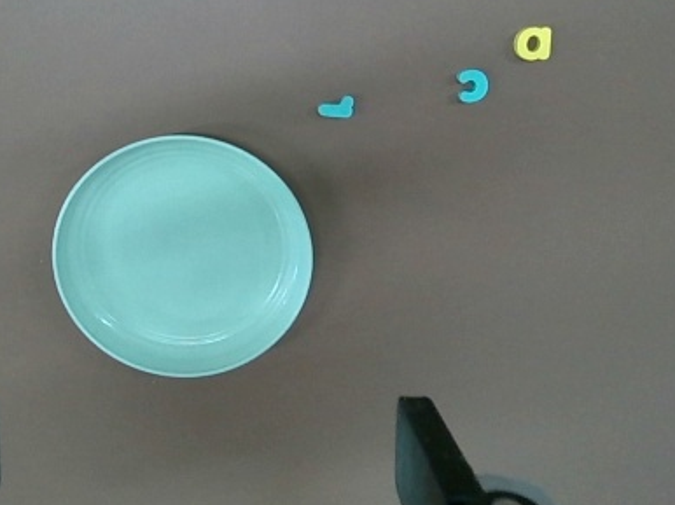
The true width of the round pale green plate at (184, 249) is 19.6 cm.
